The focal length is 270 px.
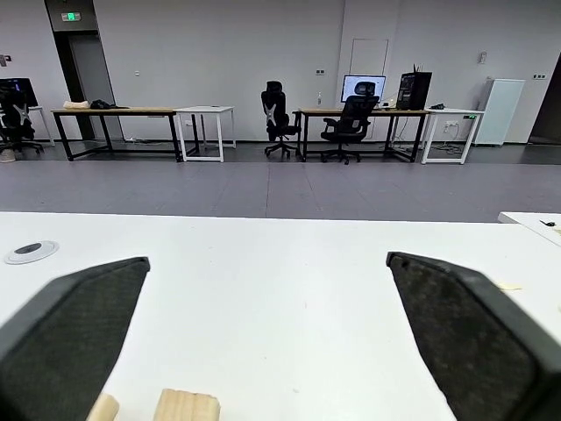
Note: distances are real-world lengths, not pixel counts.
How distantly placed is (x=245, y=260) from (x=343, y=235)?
0.465 feet

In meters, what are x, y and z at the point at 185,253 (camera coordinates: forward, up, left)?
(0.331, -0.027, 0.113)

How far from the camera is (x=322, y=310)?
0.25m

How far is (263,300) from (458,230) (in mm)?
312

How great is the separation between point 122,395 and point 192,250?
0.582ft

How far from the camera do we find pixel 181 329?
0.761 feet

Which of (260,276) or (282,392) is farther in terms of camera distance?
(260,276)

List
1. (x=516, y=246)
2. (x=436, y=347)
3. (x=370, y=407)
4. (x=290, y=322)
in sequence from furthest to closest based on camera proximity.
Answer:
(x=516, y=246) → (x=290, y=322) → (x=370, y=407) → (x=436, y=347)

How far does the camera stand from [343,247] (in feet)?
1.12

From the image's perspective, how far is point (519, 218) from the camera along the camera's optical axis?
427 millimetres

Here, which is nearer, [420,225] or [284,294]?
[284,294]

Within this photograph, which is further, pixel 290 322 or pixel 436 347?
pixel 290 322

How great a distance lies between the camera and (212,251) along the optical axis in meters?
0.34

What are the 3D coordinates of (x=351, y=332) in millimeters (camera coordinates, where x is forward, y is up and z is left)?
(229, -86, -64)

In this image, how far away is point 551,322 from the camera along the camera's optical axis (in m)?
0.24

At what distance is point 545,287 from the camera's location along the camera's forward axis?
28.2cm

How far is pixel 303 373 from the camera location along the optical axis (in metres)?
0.20

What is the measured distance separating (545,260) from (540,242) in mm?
52

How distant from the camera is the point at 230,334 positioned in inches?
8.95

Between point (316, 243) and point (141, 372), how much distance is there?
0.23 m

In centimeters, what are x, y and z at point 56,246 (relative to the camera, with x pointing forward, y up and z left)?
(35.1, -1.8, 29.0)

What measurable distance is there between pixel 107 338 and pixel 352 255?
0.29 m

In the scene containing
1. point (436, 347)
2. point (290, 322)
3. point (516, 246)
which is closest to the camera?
point (436, 347)
